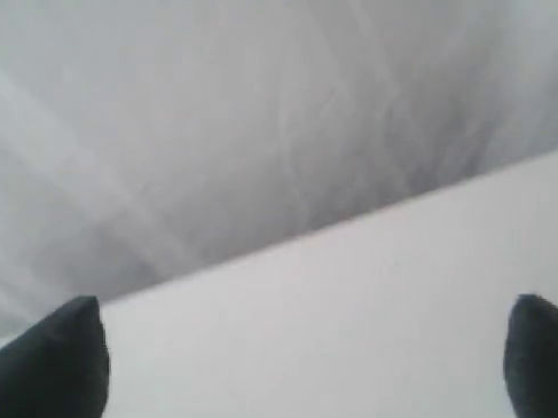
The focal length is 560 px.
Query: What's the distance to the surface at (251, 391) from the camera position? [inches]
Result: Close to 19.1 inches.
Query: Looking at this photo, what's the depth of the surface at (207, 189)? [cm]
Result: It's about 63.0 centimetres away.
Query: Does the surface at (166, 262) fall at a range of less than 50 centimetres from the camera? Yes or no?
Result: No.
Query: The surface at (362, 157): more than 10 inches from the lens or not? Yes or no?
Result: Yes.
